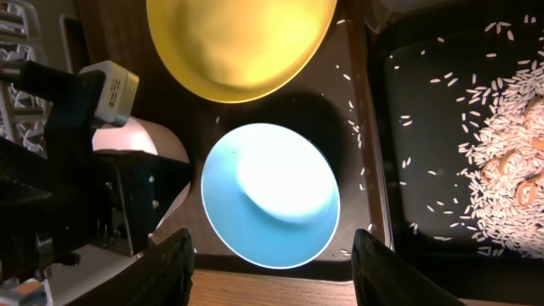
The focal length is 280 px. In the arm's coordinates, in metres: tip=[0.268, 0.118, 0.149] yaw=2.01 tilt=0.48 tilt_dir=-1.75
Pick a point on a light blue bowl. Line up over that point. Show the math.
Light blue bowl: pixel (278, 240)
Going straight down, the gripper lands at: (341, 167)
Error right in the image: about -0.049 m
Error up in the image: about -0.069 m
Image right, in the arm's axes = (cos(yaw), sin(yaw)) = (cos(2.01), sin(2.01)) = (-0.425, 0.905)
Image up, in the arm's axes = (-sin(yaw), cos(yaw)) = (-0.905, -0.425)
Move = error right * image right + error up * image up = -0.049 * (-0.425, 0.905) + (-0.069) * (-0.905, -0.425) = (0.083, -0.015) m
Target = tip + move = (0.268, 0.118) + (0.083, -0.015) = (0.351, 0.103) m
Length of the move = sqrt(0.083^2 + (-0.015)^2) = 0.084 m
Already lined up (within 0.02 m)? 0.084 >= 0.02, so no
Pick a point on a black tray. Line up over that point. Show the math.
Black tray: pixel (503, 279)
Going straight down, the gripper lands at: (341, 167)
Error right in the image: about 0.118 m
Error up in the image: about -0.069 m
Image right, in the arm's axes = (cos(yaw), sin(yaw)) = (cos(2.01), sin(2.01)) = (-0.425, 0.905)
Image up, in the arm's axes = (-sin(yaw), cos(yaw)) = (-0.905, -0.425)
Move = error right * image right + error up * image up = 0.118 * (-0.425, 0.905) + (-0.069) * (-0.905, -0.425) = (0.012, 0.136) m
Target = tip + move = (0.268, 0.118) + (0.012, 0.136) = (0.280, 0.254) m
Length of the move = sqrt(0.012^2 + 0.136^2) = 0.137 m
Already lined up (within 0.02 m)? 0.137 >= 0.02, so no
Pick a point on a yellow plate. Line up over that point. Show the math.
Yellow plate: pixel (236, 46)
Going straight down, the gripper lands at: (341, 167)
Error right in the image: about -0.100 m
Error up in the image: about 0.105 m
Image right, in the arm's axes = (cos(yaw), sin(yaw)) = (cos(2.01), sin(2.01)) = (-0.425, 0.905)
Image up, in the arm's axes = (-sin(yaw), cos(yaw)) = (-0.905, -0.425)
Move = error right * image right + error up * image up = -0.100 * (-0.425, 0.905) + 0.105 * (-0.905, -0.425) = (-0.053, -0.135) m
Target = tip + move = (0.268, 0.118) + (-0.053, -0.135) = (0.215, -0.017) m
Length of the move = sqrt((-0.053)^2 + (-0.135)^2) = 0.145 m
Already lined up (within 0.02 m)? 0.145 >= 0.02, so no
